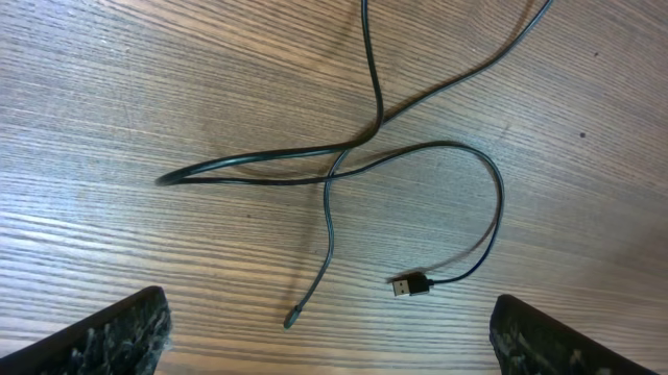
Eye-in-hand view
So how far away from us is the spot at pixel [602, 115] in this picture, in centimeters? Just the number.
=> 27
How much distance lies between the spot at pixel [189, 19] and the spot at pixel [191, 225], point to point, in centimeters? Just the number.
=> 12
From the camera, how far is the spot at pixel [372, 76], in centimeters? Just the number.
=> 21
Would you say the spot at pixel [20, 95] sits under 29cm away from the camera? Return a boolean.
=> True
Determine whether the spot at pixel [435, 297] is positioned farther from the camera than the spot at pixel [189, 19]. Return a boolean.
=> True
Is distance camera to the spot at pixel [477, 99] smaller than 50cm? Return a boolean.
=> True
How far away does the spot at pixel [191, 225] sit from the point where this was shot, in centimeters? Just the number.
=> 22
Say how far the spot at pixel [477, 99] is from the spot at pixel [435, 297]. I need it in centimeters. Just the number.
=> 18
